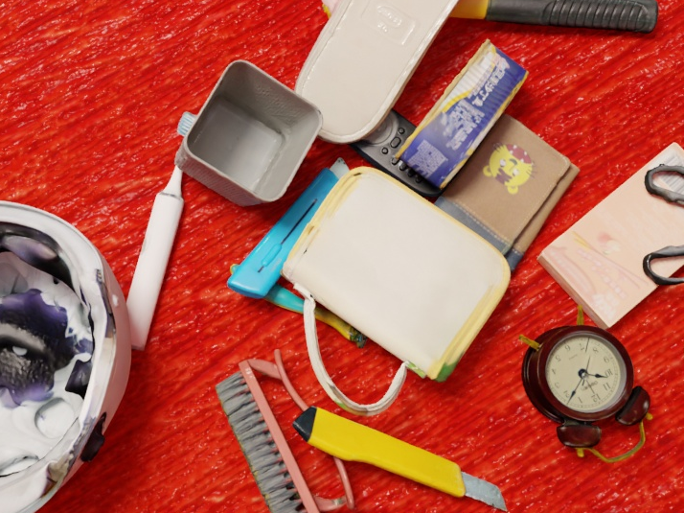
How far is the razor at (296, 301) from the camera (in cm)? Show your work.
Edges: (230, 271), (366, 339)
Actual size across the view ≈ 13.1 cm
Apparent size = √((366 - 230)² + (339 - 271)²) = 152 px
Focal length ≈ 880 px
Depth = focal length × actual size / apparent size = 880 × 13.1 / 152 = 75.8 cm
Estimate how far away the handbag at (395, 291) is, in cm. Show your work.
Edges: (454, 218), (331, 400)
Actual size across the view ≈ 18.0 cm
Apparent size = √((454 - 331)² + (400 - 218)²) = 220 px
Depth = focal length × actual size / apparent size = 880 × 18.0 / 220 = 72.0 cm
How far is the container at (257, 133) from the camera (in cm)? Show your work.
Edges: (285, 85), (217, 192)
Actual size across the view ≈ 10.8 cm
Apparent size = √((285 - 217)² + (192 - 85)²) = 127 px
Depth = focal length × actual size / apparent size = 880 × 10.8 / 127 = 74.8 cm
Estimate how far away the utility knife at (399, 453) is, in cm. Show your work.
Edges: (296, 419), (505, 501)
Actual size across the view ≈ 18.0 cm
Apparent size = √((505 - 296)² + (501 - 419)²) = 225 px
Depth = focal length × actual size / apparent size = 880 × 18.0 / 225 = 70.4 cm
